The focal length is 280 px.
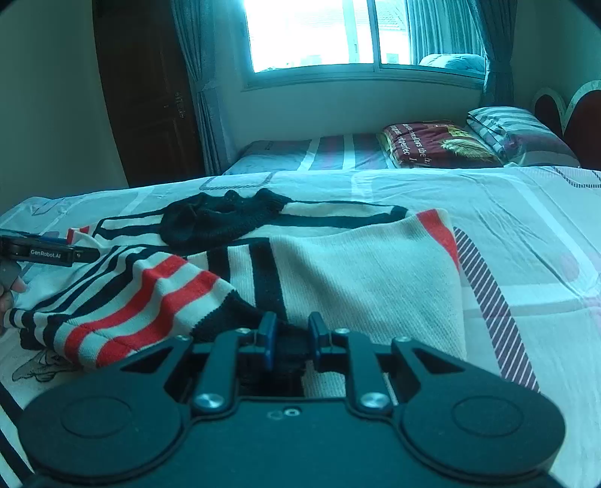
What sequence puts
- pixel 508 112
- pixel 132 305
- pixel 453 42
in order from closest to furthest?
pixel 132 305 < pixel 508 112 < pixel 453 42

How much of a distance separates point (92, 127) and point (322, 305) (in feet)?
8.107

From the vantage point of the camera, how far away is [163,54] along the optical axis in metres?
1.435

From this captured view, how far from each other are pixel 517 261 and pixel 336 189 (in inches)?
8.63

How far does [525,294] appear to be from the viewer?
0.159 meters

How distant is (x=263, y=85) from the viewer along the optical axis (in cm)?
156.8

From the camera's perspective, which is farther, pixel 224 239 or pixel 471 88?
pixel 471 88

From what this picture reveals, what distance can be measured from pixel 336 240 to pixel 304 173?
0.183m

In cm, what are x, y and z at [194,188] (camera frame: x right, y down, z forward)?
(-15.2, -10.3, 39.4)

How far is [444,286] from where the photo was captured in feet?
0.522

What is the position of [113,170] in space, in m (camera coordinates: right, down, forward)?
(-1.566, -0.746, 1.956)

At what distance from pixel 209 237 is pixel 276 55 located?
6.060 ft

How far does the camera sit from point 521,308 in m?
0.151

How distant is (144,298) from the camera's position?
0.639 ft

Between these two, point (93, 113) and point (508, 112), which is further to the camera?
point (93, 113)

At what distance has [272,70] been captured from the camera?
1520 millimetres

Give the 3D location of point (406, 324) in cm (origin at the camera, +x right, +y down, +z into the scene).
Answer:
(6.4, 3.9, 14.9)

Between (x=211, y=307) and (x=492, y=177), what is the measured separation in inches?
15.53

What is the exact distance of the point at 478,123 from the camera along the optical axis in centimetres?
117.7

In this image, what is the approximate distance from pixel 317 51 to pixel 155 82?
118.2 centimetres

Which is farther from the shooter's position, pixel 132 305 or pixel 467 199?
pixel 467 199

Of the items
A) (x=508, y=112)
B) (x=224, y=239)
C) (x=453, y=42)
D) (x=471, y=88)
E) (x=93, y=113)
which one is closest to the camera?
(x=224, y=239)

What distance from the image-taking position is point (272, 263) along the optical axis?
0.217 meters
